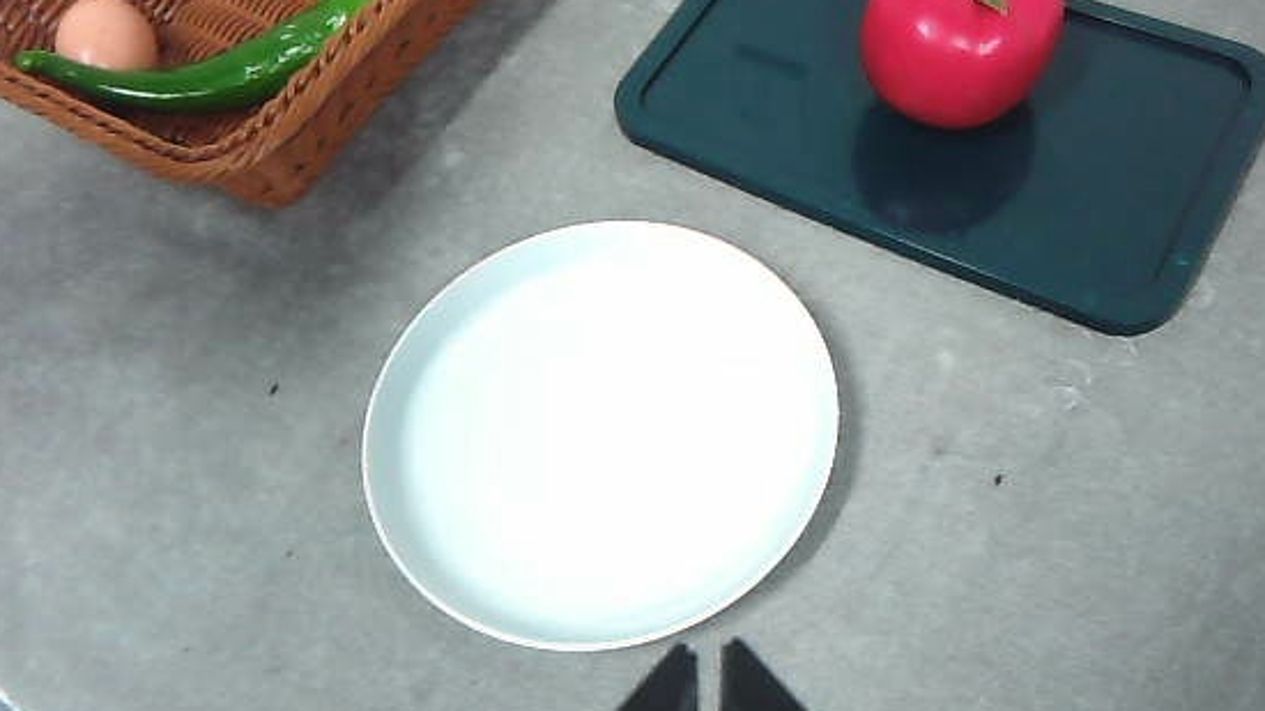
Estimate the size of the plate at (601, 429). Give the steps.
Real span ≈ 18.6 cm
Opposite edges: (432, 603), (768, 268)
Span in the image = √((768 - 432)² + (603 - 268)²) = 474 px
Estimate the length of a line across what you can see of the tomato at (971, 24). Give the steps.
Real span ≈ 8.0 cm
Opposite edges: (861, 24), (1061, 24)
Span in the image = 1061 - 861 = 200 px
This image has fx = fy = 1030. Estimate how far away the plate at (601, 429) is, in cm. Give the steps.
Distance = focal length × real span / span in the image = 1030 × 18.6 / 474 = 40.4 cm
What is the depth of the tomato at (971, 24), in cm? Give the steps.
Distance = focal length × real span / span in the image = 1030 × 8.0 / 200 = 41.2 cm
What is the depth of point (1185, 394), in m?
0.40
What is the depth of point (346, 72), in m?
0.45
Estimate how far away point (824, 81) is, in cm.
48.7
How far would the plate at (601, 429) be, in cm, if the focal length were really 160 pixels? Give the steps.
Distance = focal length × real span / span in the image = 160 × 18.6 / 474 = 6.3 cm
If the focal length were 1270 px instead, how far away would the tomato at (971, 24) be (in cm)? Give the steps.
Distance = focal length × real span / span in the image = 1270 × 8.0 / 200 = 50.8 cm
